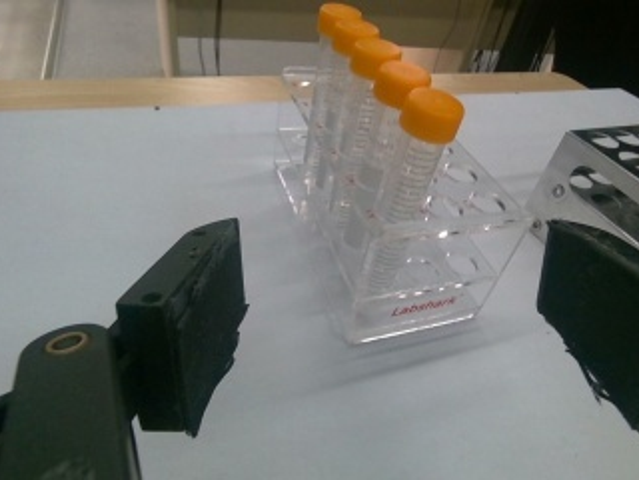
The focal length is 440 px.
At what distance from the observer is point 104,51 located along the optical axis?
6.678 ft

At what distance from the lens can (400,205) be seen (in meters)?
0.18

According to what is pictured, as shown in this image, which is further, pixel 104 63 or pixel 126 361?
pixel 104 63

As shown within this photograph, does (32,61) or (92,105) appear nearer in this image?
(92,105)

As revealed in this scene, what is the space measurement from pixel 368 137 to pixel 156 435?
5.78 inches

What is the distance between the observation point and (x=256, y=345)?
8.16 inches

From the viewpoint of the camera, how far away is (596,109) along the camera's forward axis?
0.50 metres

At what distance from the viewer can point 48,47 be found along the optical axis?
1.99 meters

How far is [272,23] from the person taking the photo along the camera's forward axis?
57.17 inches

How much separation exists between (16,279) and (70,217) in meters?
0.05

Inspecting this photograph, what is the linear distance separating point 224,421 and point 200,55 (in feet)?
4.85

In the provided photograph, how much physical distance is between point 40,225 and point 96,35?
2.34 meters

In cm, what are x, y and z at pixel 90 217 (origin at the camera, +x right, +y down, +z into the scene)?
(-13.0, -1.3, 25.6)

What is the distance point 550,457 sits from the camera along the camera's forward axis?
0.18 m

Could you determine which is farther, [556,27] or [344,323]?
[556,27]

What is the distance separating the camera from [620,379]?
0.07 meters

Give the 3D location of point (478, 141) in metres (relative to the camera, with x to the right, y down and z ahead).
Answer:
(0.148, -0.092, 0.395)

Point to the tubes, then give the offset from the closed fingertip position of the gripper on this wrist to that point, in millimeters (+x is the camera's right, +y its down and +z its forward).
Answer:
(400, 151), offset (13, -35, 48)

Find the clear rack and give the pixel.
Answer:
(414, 279)
